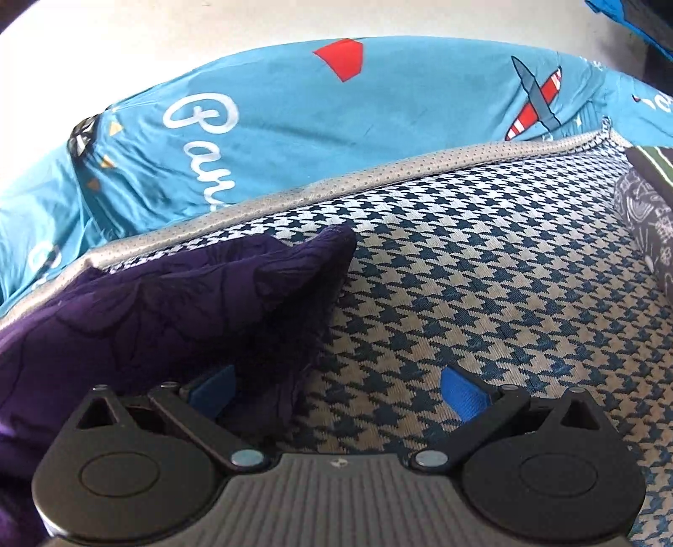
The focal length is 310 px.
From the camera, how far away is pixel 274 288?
174 millimetres

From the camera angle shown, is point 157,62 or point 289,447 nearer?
point 289,447

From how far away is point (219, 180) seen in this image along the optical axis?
32.3 centimetres

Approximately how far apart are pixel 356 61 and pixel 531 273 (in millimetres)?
295

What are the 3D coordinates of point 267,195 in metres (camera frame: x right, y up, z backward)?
(-0.077, 0.105, -0.326)

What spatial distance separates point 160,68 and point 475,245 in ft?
1.43

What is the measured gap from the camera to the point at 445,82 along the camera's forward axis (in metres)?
0.32

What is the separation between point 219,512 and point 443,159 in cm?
38.4

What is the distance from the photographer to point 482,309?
21.1 cm

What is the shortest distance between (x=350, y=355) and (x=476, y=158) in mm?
300

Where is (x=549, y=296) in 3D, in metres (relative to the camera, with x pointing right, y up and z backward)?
(0.166, -0.003, -0.207)

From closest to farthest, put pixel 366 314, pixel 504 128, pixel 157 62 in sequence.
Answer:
pixel 366 314 → pixel 157 62 → pixel 504 128

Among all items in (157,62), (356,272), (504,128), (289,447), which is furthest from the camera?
(504,128)

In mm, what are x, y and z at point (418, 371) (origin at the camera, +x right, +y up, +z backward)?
(51, -50, -190)

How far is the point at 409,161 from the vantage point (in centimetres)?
33.8

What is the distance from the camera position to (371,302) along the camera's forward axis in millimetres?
228

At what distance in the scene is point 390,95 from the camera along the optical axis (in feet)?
1.04

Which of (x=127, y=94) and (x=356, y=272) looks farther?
(x=127, y=94)

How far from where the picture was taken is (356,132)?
33.0cm

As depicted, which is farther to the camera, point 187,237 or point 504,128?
point 504,128

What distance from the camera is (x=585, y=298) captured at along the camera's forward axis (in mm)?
197

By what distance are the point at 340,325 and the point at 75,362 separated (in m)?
0.17

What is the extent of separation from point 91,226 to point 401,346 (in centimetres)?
37.6
